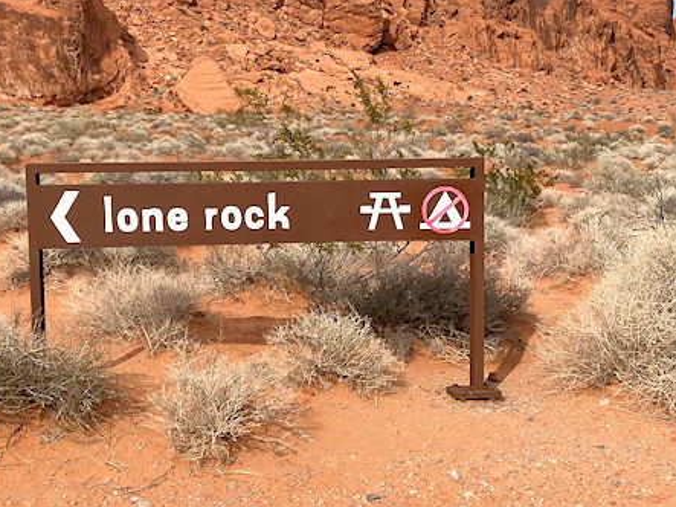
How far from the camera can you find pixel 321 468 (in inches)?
161

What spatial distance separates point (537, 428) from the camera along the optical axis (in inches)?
183

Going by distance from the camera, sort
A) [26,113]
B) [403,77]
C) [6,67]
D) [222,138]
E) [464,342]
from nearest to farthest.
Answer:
[464,342], [222,138], [26,113], [6,67], [403,77]

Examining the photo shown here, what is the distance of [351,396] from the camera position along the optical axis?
4982mm

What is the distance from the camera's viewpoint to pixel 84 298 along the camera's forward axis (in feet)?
19.9

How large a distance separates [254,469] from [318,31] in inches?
2168

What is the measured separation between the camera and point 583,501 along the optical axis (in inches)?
152

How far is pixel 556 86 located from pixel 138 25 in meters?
32.3

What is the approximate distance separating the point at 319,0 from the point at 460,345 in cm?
5530

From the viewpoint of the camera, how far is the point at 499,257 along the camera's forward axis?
8.23m

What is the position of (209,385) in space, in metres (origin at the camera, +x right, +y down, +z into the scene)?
(-0.65, 0.67, 4.18)

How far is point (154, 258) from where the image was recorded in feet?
24.5

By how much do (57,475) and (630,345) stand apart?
11.2ft

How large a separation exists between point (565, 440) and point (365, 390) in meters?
1.20

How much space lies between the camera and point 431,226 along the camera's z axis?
486cm

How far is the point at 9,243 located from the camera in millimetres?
8458

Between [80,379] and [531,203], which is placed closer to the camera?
[80,379]

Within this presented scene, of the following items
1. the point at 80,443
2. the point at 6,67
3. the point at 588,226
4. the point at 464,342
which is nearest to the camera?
the point at 80,443

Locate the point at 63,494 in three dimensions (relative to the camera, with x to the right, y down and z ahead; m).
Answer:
(-1.25, 1.09, 3.74)

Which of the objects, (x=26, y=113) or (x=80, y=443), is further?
(x=26, y=113)

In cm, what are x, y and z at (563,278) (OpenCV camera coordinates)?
(210, 24, 775)

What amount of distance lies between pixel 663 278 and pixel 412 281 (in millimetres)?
1764

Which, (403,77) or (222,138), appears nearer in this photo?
(222,138)
